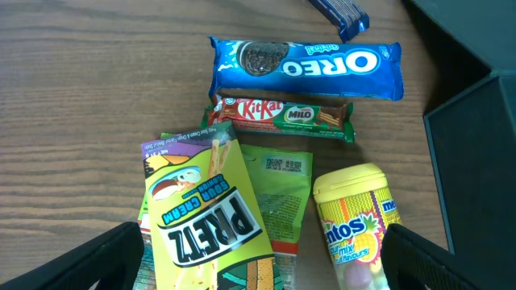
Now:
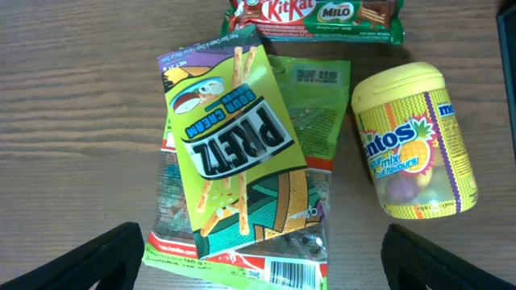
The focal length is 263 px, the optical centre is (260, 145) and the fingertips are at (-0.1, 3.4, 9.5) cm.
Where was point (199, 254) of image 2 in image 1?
out of view
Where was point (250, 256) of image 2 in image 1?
out of view
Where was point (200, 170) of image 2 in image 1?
[173, 257]
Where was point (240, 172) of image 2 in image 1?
[212, 260]
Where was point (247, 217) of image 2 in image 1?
out of view
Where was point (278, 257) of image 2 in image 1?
out of view
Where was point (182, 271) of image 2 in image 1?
out of view
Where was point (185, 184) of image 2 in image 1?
[157, 269]
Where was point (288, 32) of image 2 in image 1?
[259, 127]
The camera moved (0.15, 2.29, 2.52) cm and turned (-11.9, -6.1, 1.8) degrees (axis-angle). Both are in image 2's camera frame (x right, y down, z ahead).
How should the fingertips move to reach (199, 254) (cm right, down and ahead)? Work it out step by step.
Match in image 1: out of view, so can't triangulate
Depth by eye ~ 16.1 cm
Right of the camera = (x - centre x) * depth / focal length = (199 - 260) * 16.1 / 263 = -3.7 cm
Down from the camera = (y - centre y) * depth / focal length = (254 - 145) * 16.1 / 263 = 6.7 cm
Offset = (right, down, depth) - fingertips = (-3.7, 6.7, 16.1) - (-0.1, 3.4, 9.5) = (-3.6, 3.3, 6.6) cm
Between the fingers? no
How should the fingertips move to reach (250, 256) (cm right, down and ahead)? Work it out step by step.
Match in image 1: out of view, so can't triangulate
Depth by eye ~ 18.1 cm
Right of the camera = (x - centre x) * depth / focal length = (250 - 260) * 18.1 / 263 = -0.7 cm
Down from the camera = (y - centre y) * depth / focal length = (256 - 145) * 18.1 / 263 = 7.6 cm
Offset = (right, down, depth) - fingertips = (-0.7, 7.6, 18.1) - (-0.1, 3.4, 9.5) = (-0.6, 4.2, 8.6) cm
Between the fingers? no
